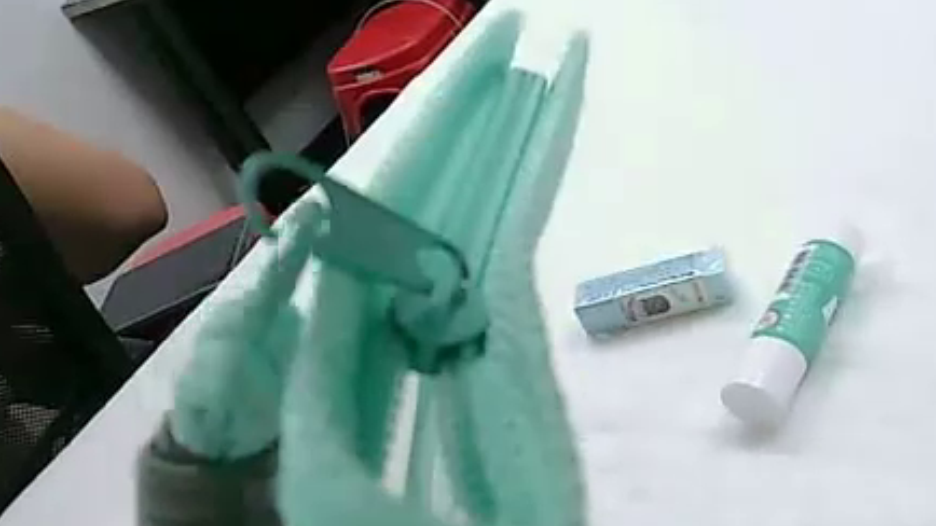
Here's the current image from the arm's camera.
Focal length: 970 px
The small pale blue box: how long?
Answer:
About 0.056 m
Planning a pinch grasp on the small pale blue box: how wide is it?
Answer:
About 0.021 m
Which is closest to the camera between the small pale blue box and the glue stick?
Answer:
The glue stick
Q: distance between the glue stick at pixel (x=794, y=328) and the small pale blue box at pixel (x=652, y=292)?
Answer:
About 0.059 m
